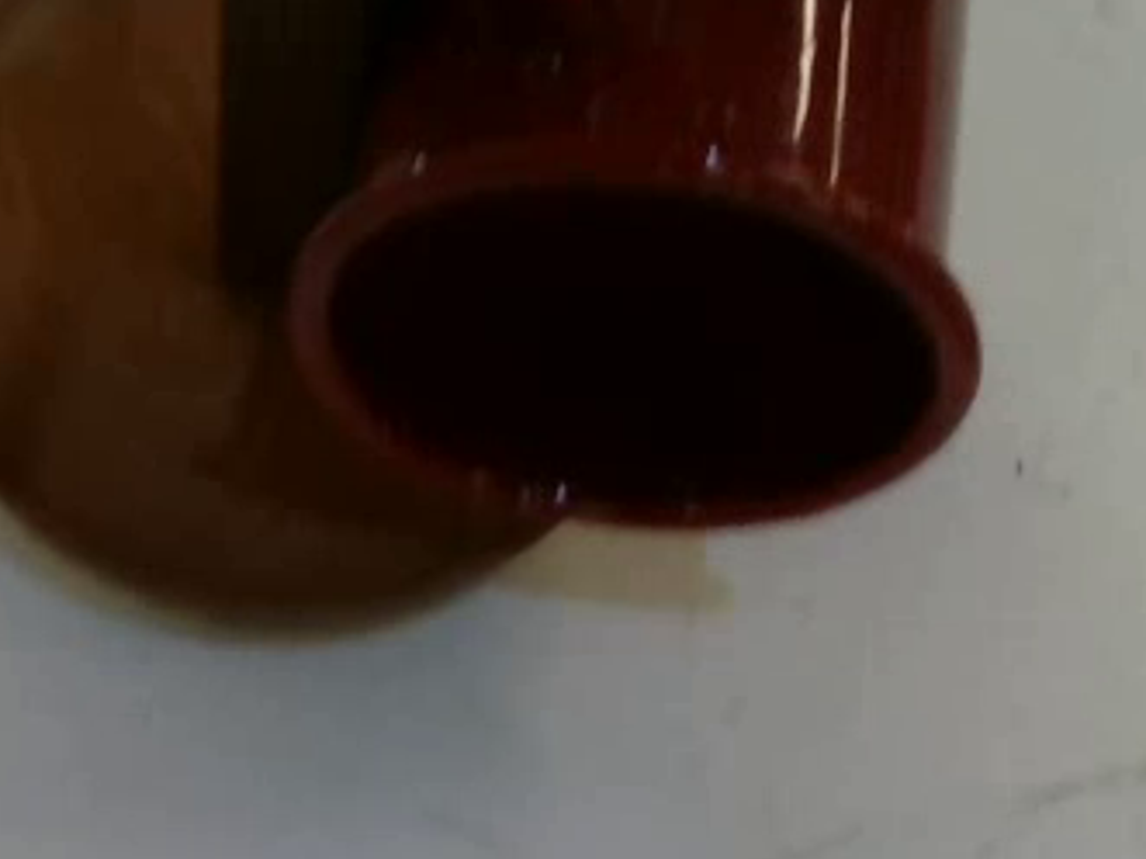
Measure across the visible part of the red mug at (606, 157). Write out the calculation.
Real size ≈ 8.3 cm
Edges: (361, 157), (950, 157)
Apparent size = 950 - 361 = 589 px
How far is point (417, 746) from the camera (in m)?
0.379
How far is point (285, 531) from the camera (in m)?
0.386
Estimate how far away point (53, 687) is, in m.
0.380
